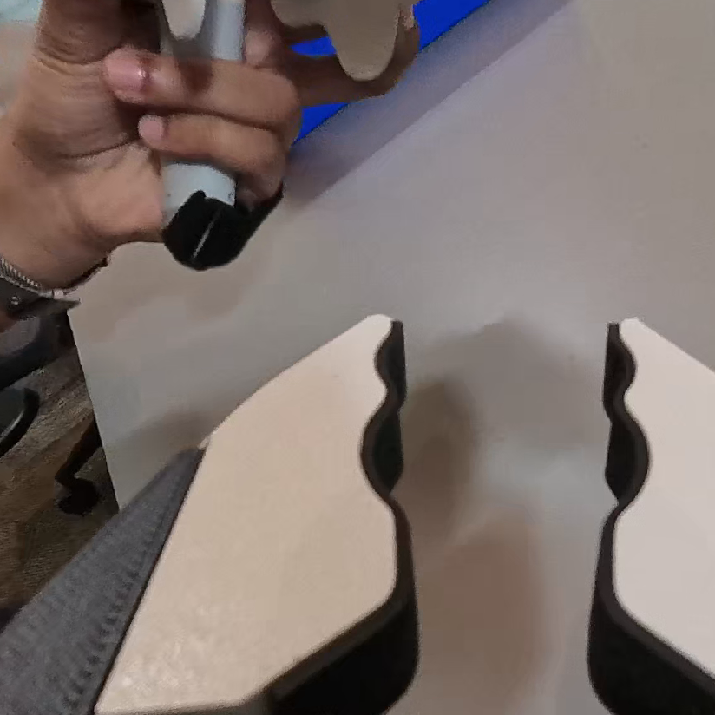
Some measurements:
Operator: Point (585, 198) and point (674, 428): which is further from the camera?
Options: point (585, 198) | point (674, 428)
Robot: point (585, 198)
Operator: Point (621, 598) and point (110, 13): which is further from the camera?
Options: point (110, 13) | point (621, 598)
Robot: point (110, 13)
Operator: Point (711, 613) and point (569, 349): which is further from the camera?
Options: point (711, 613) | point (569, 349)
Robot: point (569, 349)
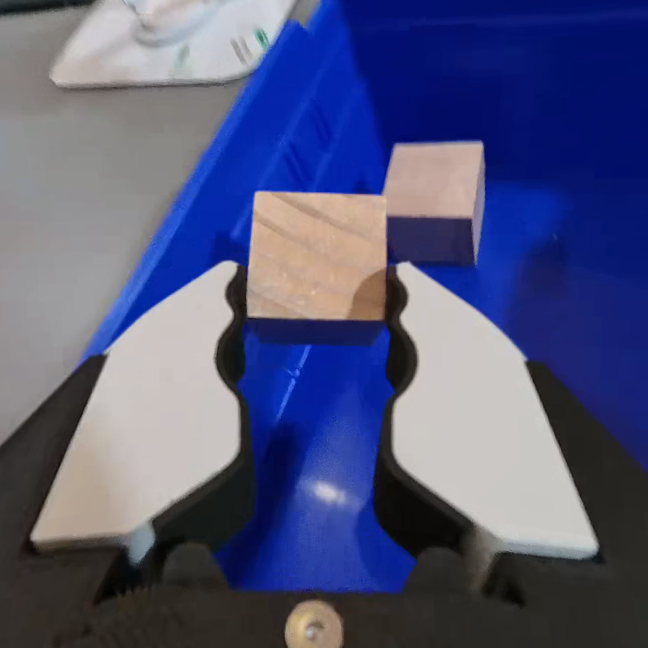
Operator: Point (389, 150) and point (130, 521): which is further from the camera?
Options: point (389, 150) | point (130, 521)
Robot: point (389, 150)
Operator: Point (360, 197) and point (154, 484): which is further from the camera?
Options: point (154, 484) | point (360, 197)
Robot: point (360, 197)
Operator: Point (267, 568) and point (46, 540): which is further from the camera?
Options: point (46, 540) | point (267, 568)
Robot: point (267, 568)
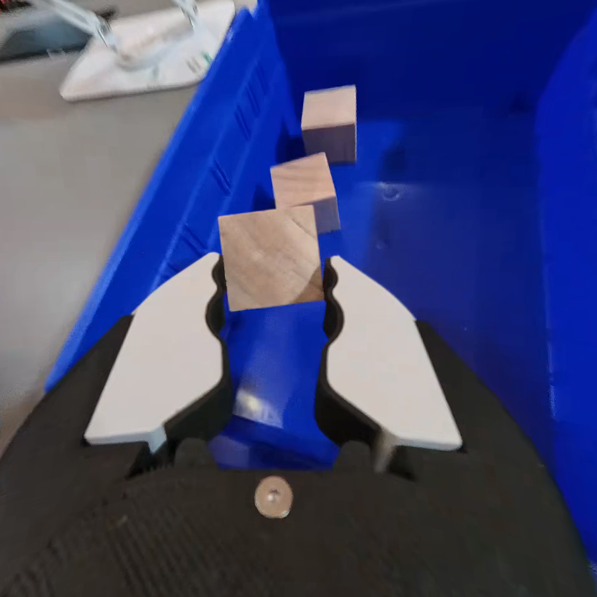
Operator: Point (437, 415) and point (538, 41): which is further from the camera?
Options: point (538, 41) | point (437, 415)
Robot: point (538, 41)
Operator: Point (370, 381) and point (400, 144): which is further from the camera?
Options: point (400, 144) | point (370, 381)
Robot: point (400, 144)
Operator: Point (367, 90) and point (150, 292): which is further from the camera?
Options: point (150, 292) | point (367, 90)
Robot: point (367, 90)
